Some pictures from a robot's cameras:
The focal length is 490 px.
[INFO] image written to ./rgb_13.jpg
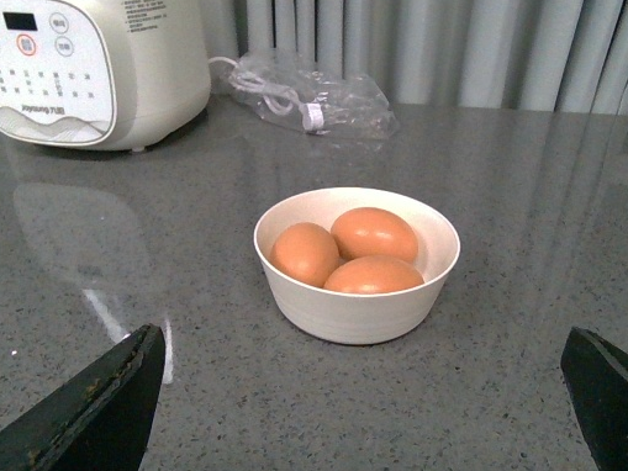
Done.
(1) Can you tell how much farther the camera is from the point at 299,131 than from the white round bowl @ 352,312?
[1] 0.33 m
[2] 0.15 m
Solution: [1]
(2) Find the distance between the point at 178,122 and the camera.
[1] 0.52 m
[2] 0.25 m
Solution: [1]
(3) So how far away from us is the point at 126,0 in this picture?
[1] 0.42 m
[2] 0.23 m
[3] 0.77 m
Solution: [1]
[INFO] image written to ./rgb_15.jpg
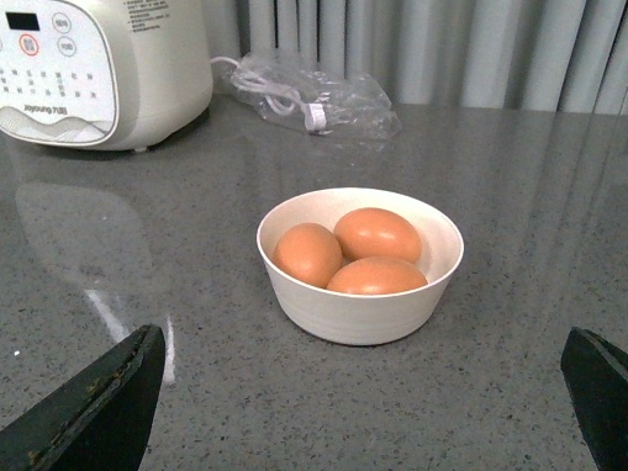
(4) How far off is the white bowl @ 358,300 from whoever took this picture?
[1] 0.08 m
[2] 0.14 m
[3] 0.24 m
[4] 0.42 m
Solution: [3]
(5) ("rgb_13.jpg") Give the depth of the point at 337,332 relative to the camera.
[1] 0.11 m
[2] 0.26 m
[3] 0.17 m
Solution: [2]
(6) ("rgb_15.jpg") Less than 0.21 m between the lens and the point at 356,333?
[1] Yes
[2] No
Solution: [2]
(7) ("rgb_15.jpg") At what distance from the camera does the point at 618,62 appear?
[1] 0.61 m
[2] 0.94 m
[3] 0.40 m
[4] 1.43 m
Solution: [1]
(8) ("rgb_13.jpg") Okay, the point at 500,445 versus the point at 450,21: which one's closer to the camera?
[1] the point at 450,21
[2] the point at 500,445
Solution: [2]
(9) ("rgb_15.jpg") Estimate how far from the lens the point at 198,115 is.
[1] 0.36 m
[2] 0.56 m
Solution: [2]
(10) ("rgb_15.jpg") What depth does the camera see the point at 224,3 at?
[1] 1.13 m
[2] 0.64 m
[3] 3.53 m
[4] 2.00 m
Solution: [2]
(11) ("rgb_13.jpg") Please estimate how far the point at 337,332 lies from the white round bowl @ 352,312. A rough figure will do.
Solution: 0.02 m.
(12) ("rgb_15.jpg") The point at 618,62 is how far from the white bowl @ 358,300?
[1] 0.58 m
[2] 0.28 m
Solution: [1]
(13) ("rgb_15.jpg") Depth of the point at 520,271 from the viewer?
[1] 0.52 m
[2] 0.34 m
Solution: [2]
